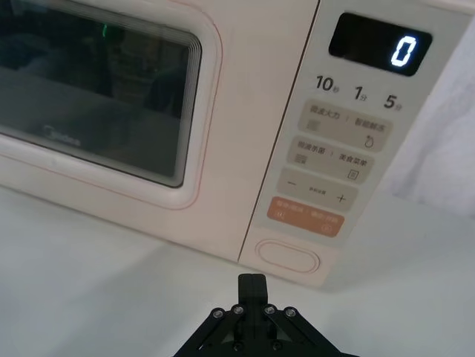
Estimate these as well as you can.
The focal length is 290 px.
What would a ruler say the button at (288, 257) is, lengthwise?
approximately 5.7 cm
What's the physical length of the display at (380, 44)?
approximately 5.2 cm
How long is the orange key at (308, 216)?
approximately 5.9 cm
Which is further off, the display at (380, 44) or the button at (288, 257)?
the button
